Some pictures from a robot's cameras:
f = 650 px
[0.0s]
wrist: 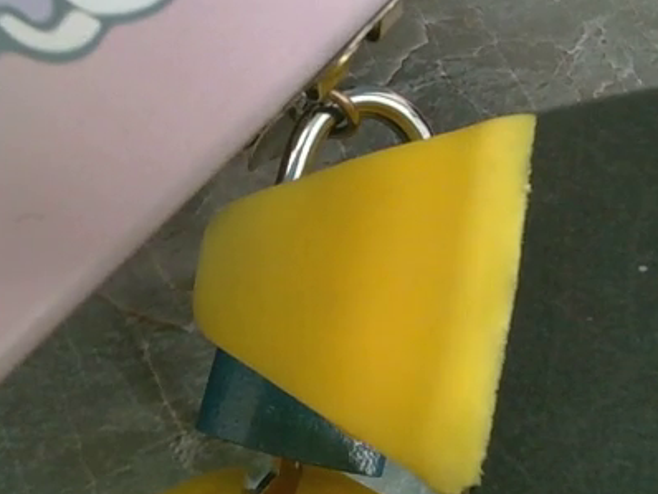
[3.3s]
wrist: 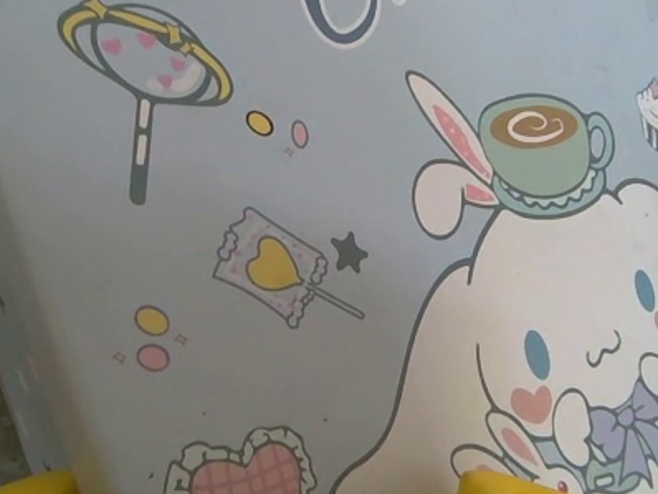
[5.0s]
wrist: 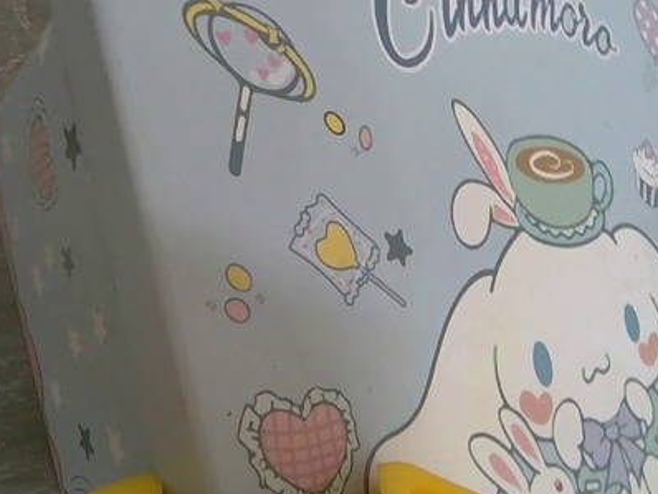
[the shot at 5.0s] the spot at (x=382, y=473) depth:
0.09 m
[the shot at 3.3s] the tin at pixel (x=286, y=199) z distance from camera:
0.09 m
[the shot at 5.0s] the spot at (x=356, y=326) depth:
0.09 m
